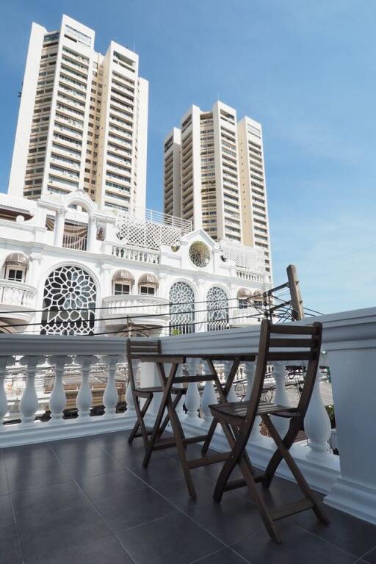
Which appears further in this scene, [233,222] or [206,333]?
[233,222]

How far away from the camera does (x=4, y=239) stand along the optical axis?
41.1 ft

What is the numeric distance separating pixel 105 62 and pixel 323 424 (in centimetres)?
5269

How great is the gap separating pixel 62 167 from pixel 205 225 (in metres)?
23.9

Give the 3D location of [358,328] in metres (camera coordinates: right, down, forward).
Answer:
(0.82, 0.22, 1.32)

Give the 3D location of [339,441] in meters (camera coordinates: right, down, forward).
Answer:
(0.77, 0.81, 1.39)

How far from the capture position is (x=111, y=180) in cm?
3706

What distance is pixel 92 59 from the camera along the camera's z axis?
39469 mm

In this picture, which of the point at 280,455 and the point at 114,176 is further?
the point at 114,176

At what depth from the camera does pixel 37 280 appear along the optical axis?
13008 mm

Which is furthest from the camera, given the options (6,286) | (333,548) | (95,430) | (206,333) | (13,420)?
(6,286)

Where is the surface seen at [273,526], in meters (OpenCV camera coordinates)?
(0.34, 0.97, 1.08)

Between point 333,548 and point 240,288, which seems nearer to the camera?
point 333,548

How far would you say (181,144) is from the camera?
2110 inches

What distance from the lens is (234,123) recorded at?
5128 centimetres

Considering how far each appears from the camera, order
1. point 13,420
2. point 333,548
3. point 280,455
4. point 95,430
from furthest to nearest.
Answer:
point 13,420, point 95,430, point 280,455, point 333,548

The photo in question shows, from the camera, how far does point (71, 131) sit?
1441 inches

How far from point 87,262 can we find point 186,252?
6.43 meters

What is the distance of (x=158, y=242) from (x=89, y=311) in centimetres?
643

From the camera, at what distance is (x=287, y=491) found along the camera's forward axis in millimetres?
1519

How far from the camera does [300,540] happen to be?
3.60 ft

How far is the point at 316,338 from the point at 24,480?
1.97m

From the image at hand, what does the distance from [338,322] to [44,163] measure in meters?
39.8
